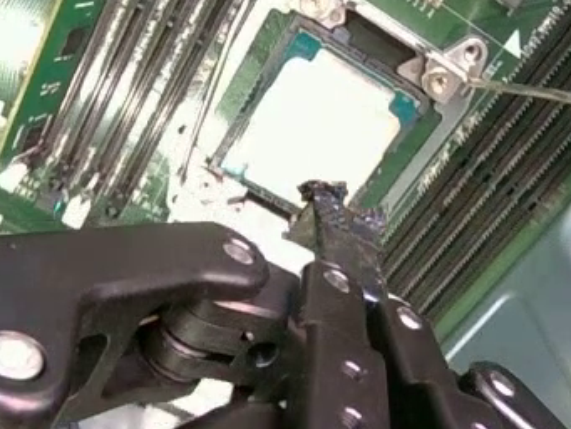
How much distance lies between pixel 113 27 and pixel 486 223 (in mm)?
141

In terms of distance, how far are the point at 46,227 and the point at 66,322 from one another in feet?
0.59

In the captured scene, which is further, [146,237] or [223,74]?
[223,74]

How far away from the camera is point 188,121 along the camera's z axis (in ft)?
0.73

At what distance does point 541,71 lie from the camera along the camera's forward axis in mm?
216

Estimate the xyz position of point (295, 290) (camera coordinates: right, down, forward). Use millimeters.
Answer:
(2, 14, 123)

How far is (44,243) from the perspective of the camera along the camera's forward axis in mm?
89

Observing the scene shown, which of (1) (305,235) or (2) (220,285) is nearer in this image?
(2) (220,285)

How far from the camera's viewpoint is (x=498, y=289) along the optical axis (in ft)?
0.82

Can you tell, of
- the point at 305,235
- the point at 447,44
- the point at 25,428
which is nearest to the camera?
the point at 25,428

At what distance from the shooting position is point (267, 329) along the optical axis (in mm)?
110

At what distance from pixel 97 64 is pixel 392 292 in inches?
5.16

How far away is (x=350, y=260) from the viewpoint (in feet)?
0.47

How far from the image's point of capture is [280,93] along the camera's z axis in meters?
0.21

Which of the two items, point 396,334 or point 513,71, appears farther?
point 513,71

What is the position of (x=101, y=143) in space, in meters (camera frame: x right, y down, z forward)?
(-0.062, -0.024, 0.226)

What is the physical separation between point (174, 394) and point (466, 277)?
166 millimetres

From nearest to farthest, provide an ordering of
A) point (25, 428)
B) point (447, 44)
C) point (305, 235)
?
1. point (25, 428)
2. point (305, 235)
3. point (447, 44)

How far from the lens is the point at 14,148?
0.20 m

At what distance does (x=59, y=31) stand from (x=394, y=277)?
14.0cm

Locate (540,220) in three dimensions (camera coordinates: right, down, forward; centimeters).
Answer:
(9.1, 0.2, 23.9)

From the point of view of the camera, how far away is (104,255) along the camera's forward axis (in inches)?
3.69

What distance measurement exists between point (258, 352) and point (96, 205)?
135 mm
